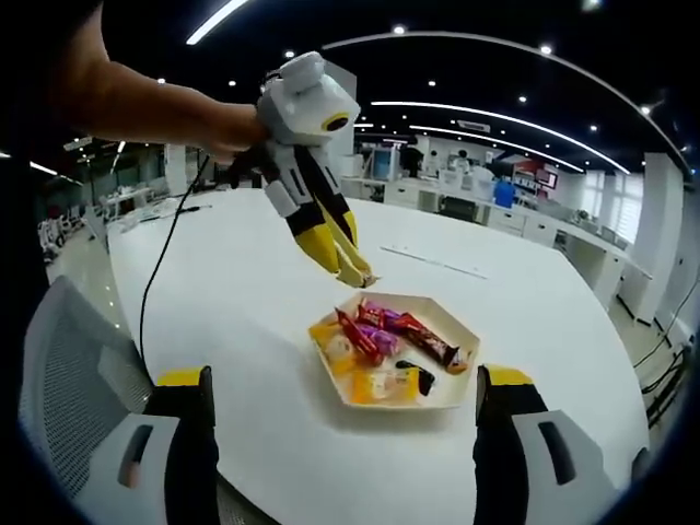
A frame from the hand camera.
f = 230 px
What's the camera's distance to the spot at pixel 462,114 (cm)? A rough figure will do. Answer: 410
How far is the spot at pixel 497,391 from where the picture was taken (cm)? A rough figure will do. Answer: 7
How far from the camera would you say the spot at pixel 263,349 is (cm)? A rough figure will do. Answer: 27
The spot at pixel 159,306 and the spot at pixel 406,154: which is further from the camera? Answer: spot at pixel 406,154
